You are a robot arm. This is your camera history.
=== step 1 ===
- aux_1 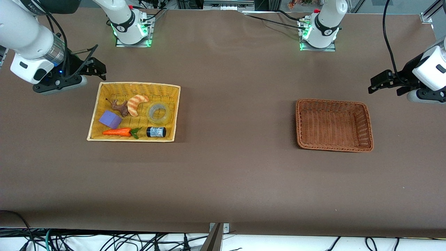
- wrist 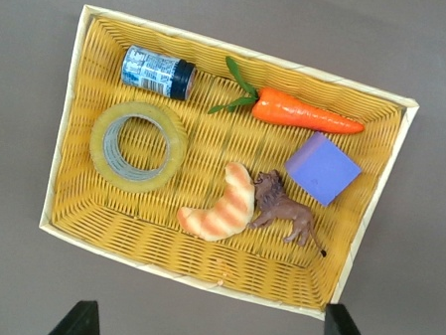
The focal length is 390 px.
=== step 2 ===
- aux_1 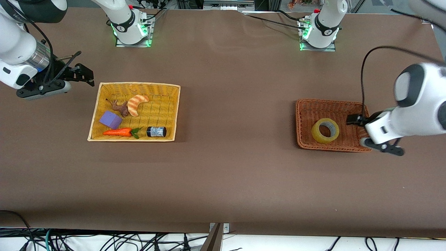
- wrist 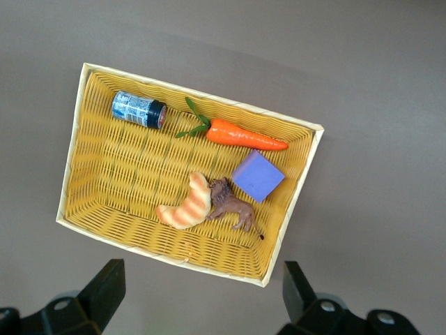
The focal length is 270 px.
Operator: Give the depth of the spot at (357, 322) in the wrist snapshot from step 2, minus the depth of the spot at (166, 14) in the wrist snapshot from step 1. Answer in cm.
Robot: -38.7 centimetres.
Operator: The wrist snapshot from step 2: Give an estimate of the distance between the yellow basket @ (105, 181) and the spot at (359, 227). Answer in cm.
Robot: Approx. 49.5 centimetres.
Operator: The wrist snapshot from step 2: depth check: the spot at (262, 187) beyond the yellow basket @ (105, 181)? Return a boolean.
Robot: False
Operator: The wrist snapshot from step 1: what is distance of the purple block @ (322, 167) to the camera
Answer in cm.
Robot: Approx. 44.5 centimetres.
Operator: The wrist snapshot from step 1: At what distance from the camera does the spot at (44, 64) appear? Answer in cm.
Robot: Approx. 51.4 centimetres.
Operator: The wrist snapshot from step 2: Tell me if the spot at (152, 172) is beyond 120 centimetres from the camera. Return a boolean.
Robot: False
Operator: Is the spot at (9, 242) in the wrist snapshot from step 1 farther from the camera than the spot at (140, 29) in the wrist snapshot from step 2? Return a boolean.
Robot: True
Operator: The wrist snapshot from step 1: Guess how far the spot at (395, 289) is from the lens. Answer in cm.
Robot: Approx. 53.6 centimetres.
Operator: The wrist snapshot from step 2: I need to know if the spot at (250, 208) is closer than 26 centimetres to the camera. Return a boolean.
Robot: False
